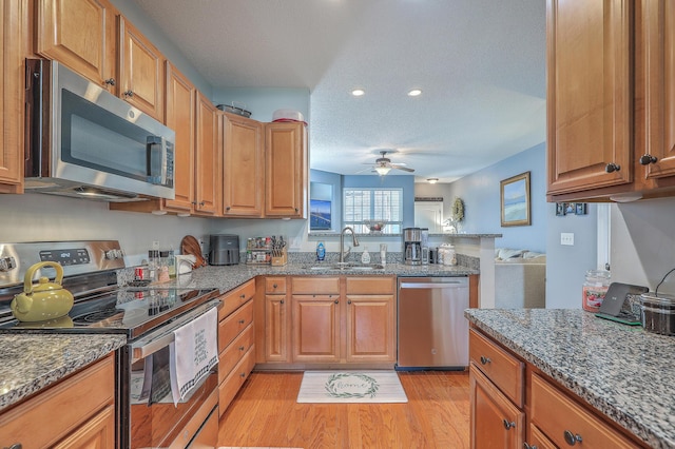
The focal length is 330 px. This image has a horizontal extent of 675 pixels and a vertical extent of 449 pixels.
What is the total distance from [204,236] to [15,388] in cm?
257

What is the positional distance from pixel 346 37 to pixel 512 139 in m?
3.55

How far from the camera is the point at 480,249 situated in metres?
2.69

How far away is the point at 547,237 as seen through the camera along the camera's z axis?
4.02 metres

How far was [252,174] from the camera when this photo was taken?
294cm

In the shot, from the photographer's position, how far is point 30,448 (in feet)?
2.38

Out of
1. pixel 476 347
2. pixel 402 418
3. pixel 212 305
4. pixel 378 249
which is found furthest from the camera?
pixel 378 249

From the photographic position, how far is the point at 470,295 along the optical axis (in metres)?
2.69

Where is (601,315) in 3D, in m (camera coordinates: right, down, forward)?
(1.00, 0.35, 1.25)

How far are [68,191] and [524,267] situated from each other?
170 inches

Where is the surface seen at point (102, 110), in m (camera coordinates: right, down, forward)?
(-0.98, -0.48, 1.38)

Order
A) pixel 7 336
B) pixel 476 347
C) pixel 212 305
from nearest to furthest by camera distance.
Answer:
pixel 7 336
pixel 476 347
pixel 212 305

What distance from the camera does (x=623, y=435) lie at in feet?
2.13

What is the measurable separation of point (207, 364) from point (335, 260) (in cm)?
180

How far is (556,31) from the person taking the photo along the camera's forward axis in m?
1.24

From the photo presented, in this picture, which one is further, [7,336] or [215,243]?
[215,243]

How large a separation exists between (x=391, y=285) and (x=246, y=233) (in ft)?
5.05

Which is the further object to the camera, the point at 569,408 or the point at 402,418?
the point at 402,418

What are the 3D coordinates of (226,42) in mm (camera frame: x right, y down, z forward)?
(-827, -1352, 2455)

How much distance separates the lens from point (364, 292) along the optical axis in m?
2.70

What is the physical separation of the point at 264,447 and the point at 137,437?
0.96 meters

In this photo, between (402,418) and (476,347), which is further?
(402,418)

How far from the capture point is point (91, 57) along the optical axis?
4.56ft
